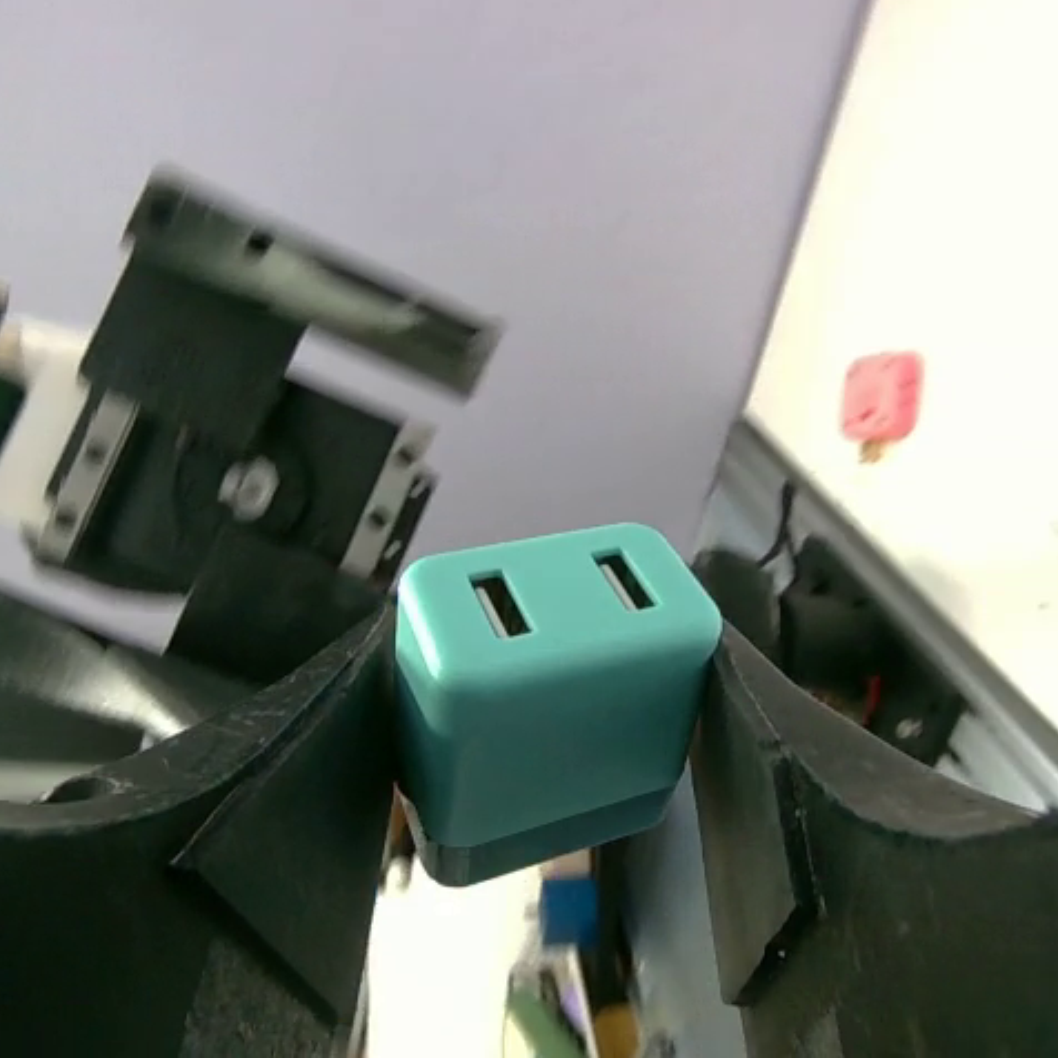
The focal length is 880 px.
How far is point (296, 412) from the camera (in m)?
0.252
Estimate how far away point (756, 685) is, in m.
0.109
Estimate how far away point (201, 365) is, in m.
0.236
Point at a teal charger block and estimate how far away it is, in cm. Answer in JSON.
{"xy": [552, 652], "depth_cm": 10.5}
